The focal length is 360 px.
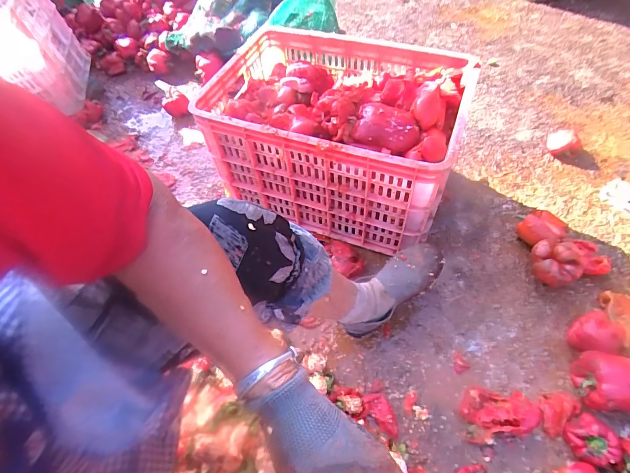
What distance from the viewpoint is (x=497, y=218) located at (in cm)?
87.8

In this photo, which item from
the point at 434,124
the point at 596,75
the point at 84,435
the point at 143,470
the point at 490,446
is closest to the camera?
the point at 84,435

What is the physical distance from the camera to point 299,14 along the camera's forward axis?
1385 millimetres

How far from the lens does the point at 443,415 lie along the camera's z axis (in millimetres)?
641

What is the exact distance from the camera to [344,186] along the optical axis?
716 millimetres

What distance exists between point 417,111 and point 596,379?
56.1 cm

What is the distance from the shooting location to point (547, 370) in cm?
67.8

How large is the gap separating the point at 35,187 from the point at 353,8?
1.708m

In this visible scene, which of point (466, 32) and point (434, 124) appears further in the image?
point (466, 32)

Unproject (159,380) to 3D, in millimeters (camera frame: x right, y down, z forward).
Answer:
(-164, 152, 381)

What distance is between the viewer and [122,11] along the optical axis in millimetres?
1428

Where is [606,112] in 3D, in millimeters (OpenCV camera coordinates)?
(853, -362, 1057)

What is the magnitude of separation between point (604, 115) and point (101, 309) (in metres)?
1.334

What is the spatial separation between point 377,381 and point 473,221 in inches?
18.11

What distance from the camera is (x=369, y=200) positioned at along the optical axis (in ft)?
2.352

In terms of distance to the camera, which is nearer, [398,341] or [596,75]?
[398,341]

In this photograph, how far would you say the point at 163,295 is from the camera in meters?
0.276

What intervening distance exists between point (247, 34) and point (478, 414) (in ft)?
4.219

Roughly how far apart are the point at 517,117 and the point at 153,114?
3.831 ft

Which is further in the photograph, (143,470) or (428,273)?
(428,273)

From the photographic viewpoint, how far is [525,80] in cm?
117.3

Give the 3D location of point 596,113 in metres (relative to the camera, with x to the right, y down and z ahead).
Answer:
(0.826, -0.361, 1.058)

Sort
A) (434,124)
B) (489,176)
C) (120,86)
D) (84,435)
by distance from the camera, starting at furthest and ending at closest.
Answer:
(120,86) → (489,176) → (434,124) → (84,435)
